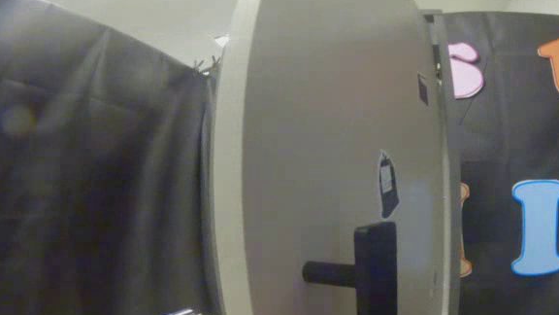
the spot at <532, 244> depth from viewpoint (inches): 25.3
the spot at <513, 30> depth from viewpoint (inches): 30.2
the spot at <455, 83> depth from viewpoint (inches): 33.5
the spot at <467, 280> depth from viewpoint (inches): 28.6
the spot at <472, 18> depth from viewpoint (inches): 33.7
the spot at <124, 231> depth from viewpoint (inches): 35.3
